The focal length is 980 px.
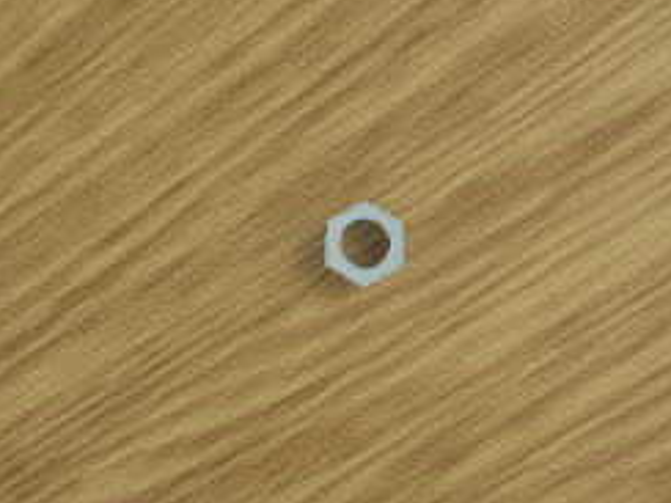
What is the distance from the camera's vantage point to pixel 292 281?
221 millimetres

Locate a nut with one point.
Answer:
[339,256]

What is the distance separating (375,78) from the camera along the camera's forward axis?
218mm

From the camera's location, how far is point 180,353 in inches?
8.79

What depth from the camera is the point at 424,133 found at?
0.715 feet

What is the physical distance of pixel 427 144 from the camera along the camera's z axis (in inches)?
8.59

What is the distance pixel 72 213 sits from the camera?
22.3 cm

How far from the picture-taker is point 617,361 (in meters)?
0.218

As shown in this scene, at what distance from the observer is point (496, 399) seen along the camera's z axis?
0.720 feet
